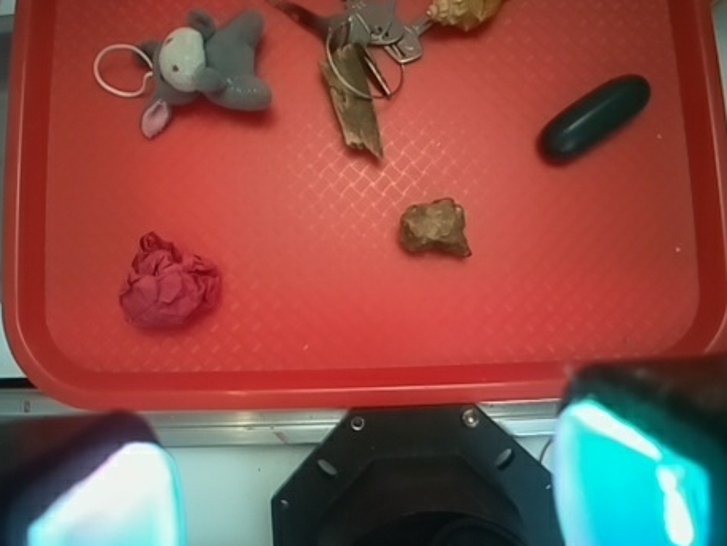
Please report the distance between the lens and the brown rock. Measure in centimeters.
I'd estimate 29.6 cm.
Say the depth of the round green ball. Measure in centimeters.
The camera can't see the round green ball from here.
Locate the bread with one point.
I don't see any bread in this image.
